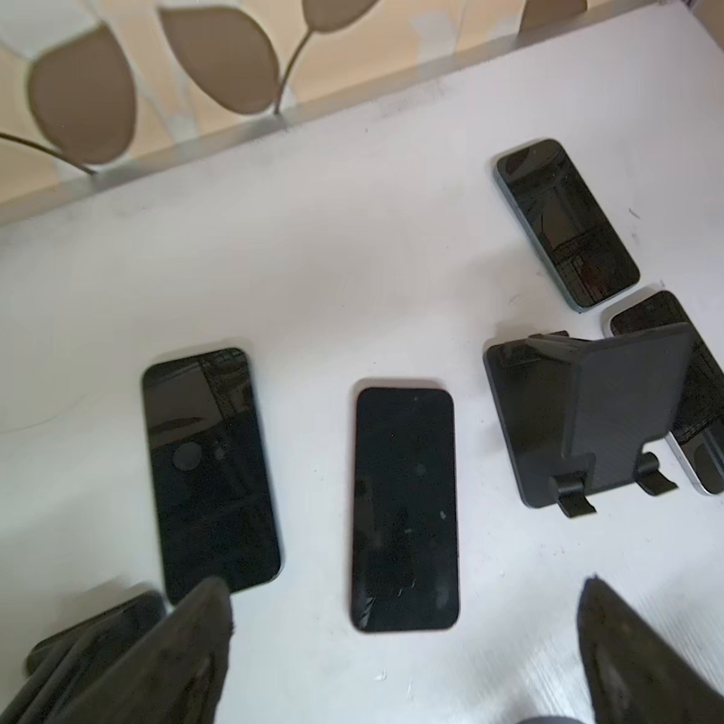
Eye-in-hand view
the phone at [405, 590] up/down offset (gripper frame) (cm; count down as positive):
15.3
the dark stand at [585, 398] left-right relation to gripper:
right
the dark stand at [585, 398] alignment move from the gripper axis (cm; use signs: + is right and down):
9.2, 2.1
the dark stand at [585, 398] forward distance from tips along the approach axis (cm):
11.9
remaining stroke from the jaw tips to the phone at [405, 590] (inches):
4.5
